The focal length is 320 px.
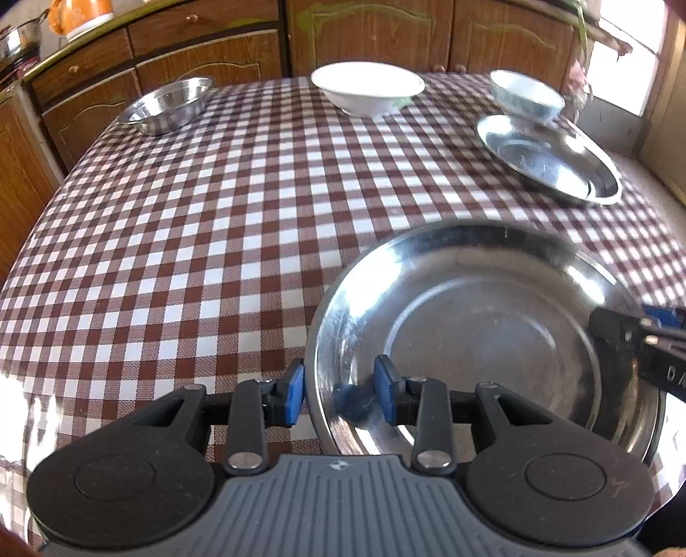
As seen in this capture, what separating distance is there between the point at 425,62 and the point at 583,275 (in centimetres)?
70.7

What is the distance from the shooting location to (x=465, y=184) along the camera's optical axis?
0.986ft

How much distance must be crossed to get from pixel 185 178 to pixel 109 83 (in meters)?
0.635

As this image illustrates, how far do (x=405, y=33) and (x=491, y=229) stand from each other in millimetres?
665

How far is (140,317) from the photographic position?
21.7 cm

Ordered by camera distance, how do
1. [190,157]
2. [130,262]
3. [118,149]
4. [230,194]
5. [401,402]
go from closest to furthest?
[401,402] → [130,262] → [230,194] → [190,157] → [118,149]

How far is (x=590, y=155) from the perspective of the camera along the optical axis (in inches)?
12.89

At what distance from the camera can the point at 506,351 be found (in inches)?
6.69

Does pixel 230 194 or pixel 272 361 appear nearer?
pixel 272 361

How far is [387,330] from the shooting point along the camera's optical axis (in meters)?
0.181

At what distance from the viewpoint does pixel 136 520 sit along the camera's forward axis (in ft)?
0.118

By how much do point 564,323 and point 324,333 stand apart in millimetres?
156

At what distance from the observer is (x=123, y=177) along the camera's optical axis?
33.4cm

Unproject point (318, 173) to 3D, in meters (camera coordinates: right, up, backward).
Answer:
(-0.022, 0.120, -0.311)

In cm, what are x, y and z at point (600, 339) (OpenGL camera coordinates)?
(16.6, -3.1, -15.1)

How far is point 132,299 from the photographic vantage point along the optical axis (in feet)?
0.741

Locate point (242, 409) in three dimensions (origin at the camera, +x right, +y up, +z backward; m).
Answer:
(-0.027, -0.033, -0.081)

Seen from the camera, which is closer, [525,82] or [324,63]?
[525,82]

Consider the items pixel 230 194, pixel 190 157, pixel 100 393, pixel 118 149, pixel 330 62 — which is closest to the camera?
pixel 100 393

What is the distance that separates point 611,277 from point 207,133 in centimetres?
48.2

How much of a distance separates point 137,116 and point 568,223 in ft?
2.073

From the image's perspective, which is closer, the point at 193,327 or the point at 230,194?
the point at 193,327

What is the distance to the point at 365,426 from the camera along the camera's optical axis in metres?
0.147
